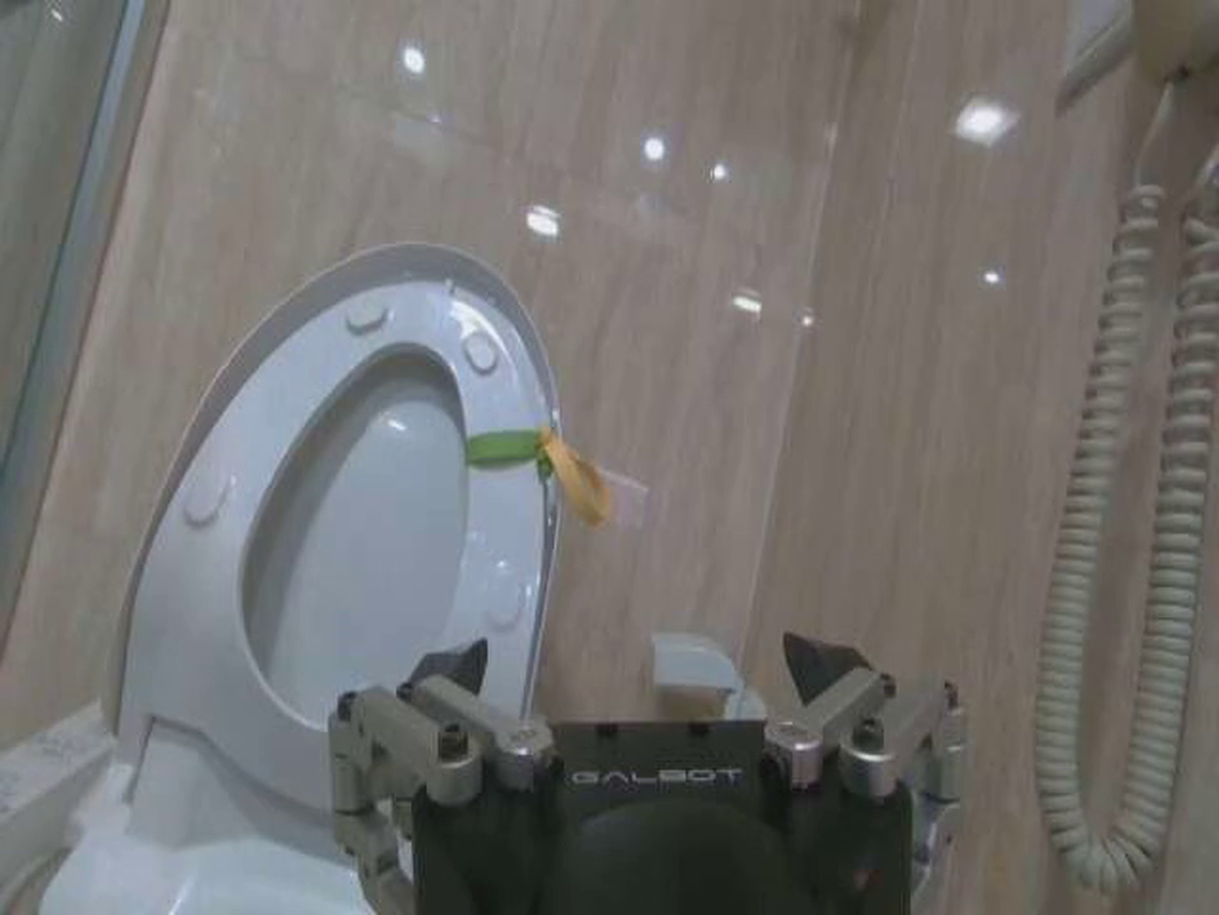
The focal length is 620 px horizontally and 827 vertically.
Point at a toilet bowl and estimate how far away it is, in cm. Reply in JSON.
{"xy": [328, 544], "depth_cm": 65.3}
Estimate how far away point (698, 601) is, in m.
0.971
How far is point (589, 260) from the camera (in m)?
0.980
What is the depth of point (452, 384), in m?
0.676
